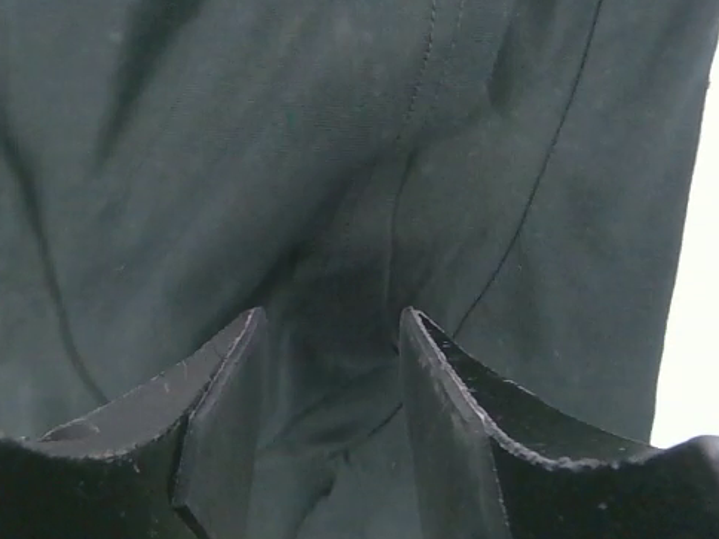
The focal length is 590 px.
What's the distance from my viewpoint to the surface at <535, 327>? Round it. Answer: The range from the camera to the surface at <535, 327> is 18 centimeters.
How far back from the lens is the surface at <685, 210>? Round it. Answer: From the viewpoint of this photo, the surface at <685, 210> is 17 centimeters away.
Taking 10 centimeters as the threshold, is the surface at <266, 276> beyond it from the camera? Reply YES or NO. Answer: YES.
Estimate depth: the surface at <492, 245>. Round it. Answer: Along the camera's viewing axis, the surface at <492, 245> is 18 centimeters out.
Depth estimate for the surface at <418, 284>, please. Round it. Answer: Looking through the camera, the surface at <418, 284> is about 18 centimeters away.
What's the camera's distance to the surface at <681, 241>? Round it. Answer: Along the camera's viewing axis, the surface at <681, 241> is 18 centimeters out.
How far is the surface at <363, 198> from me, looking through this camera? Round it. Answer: The distance from the camera to the surface at <363, 198> is 18 centimeters.
